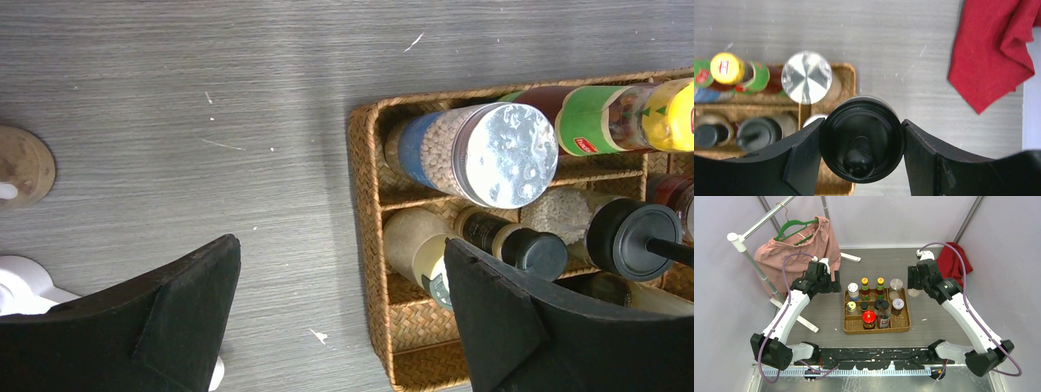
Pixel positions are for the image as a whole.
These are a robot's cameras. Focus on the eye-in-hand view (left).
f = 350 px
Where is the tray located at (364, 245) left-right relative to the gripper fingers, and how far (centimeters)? Something like 1.8 centimeters right.
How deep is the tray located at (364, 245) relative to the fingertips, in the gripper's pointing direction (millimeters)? Around 89 millimeters to go.
